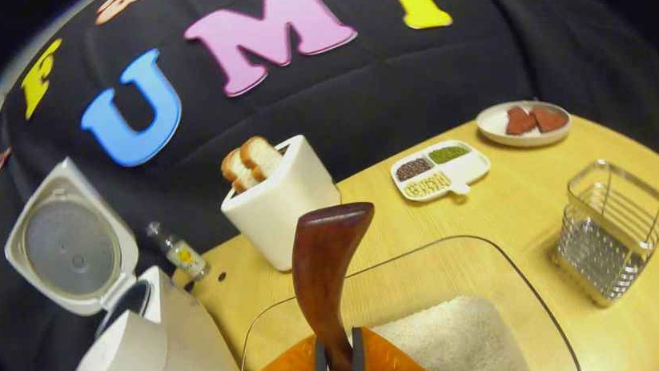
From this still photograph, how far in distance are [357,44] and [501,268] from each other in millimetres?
613

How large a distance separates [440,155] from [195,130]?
0.578 meters

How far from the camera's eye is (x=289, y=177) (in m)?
0.330

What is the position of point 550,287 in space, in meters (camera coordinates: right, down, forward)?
(0.210, 0.098, 0.154)

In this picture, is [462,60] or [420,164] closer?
[420,164]

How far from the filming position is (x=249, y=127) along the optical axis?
23.87 inches

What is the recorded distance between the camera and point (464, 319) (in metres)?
0.164

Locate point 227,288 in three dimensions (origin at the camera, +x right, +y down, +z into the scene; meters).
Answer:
(-0.205, 0.223, 0.440)

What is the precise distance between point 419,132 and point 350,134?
0.626ft

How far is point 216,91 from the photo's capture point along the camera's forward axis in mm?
561

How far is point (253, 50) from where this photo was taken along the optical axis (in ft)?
1.741

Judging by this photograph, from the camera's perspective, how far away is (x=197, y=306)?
292mm

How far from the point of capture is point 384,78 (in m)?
0.589

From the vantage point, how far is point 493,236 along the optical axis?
0.816 ft

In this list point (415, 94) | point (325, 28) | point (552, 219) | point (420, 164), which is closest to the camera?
point (552, 219)

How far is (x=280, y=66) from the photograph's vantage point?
55.6 cm

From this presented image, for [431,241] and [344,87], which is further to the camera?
[344,87]

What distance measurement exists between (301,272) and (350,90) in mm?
593

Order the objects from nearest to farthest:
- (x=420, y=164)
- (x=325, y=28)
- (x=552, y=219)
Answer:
(x=552, y=219) → (x=420, y=164) → (x=325, y=28)

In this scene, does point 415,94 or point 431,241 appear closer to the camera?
point 431,241

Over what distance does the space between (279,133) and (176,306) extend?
49.8 cm

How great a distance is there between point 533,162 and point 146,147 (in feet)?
2.867

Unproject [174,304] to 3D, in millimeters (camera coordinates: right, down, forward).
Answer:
(-189, 152, 234)
